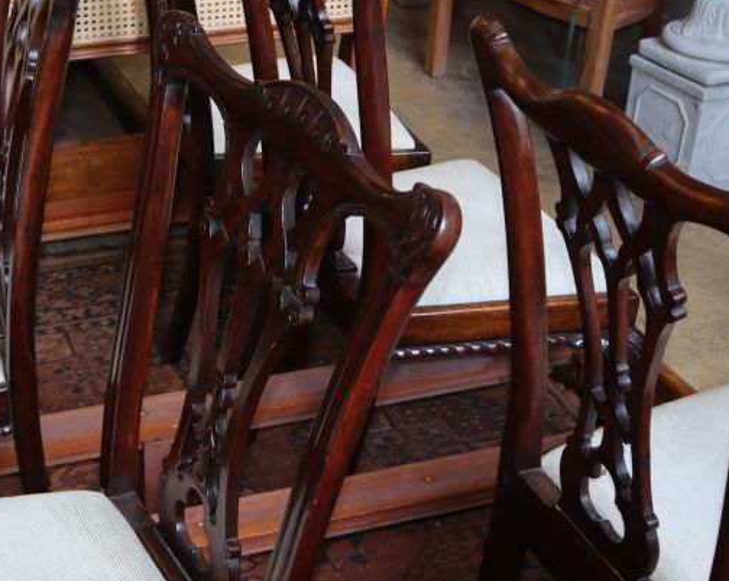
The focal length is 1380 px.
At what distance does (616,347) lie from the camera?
1331 millimetres

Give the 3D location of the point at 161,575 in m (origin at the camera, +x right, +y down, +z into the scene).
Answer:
(-0.20, 0.28, 1.33)

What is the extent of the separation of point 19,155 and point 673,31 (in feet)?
7.27

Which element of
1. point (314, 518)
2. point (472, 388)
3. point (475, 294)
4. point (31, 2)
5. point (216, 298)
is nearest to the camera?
point (314, 518)

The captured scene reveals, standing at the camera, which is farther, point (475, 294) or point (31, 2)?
point (475, 294)

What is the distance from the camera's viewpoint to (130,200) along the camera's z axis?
3.00m

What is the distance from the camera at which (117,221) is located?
2.97 meters

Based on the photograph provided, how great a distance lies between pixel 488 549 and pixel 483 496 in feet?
1.61

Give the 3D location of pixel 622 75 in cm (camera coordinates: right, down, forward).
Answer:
(79, -65, 424)

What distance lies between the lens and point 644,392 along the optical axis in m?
1.30

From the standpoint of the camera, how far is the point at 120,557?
4.41 feet

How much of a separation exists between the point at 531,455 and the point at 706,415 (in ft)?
0.76

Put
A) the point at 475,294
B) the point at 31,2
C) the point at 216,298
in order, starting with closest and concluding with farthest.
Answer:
the point at 216,298 → the point at 31,2 → the point at 475,294

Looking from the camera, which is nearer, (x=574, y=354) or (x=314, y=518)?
(x=314, y=518)

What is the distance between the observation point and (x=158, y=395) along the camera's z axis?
231 centimetres

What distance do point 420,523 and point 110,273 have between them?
100cm

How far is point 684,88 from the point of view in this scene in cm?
342

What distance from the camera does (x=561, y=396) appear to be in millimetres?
2566

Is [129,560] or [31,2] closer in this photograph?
[129,560]

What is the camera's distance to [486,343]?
1949 mm

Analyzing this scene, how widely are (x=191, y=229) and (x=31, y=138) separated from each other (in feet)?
2.58

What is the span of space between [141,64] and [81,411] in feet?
6.22

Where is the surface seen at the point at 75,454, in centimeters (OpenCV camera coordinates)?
(-44, 25, 210)
